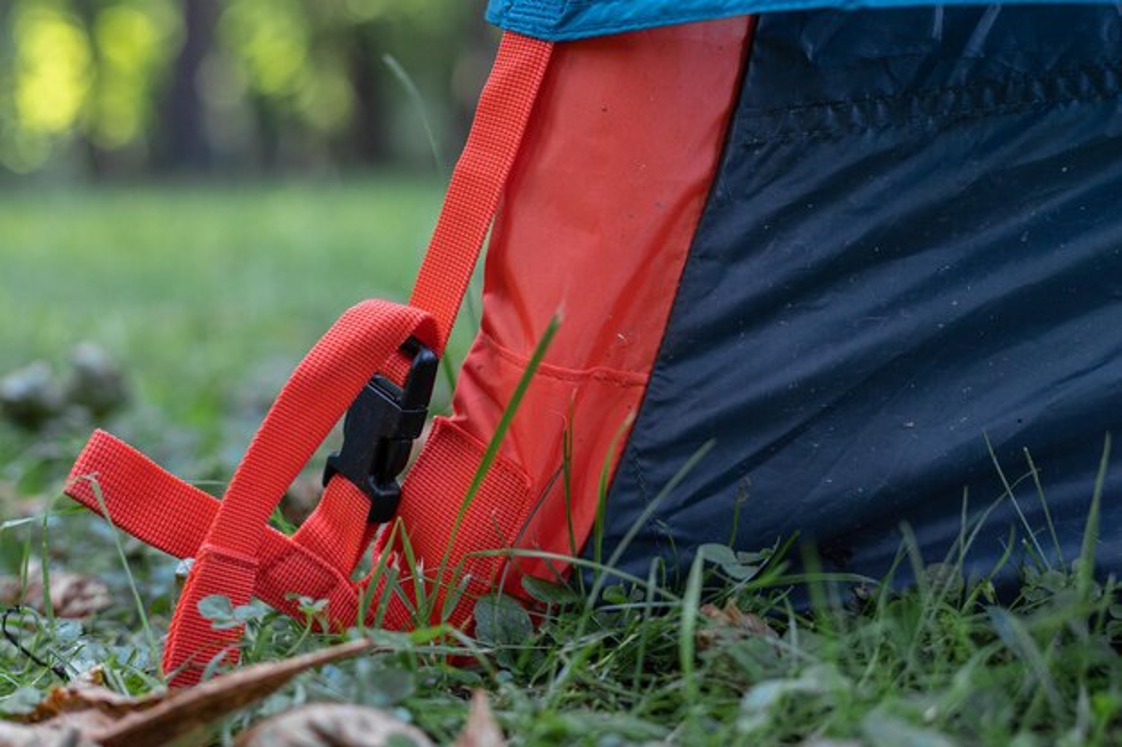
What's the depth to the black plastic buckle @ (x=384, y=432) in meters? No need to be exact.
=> In camera coordinates, the black plastic buckle @ (x=384, y=432) has a depth of 0.72 m.
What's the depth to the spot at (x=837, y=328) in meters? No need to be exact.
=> Measured from the camera, the spot at (x=837, y=328) is 0.73 m away.
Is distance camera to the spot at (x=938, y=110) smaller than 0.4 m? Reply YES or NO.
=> NO
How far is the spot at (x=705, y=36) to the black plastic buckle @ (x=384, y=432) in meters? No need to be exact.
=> The estimated distance from the black plastic buckle @ (x=384, y=432) to the spot at (x=705, y=36) is 0.16 m.
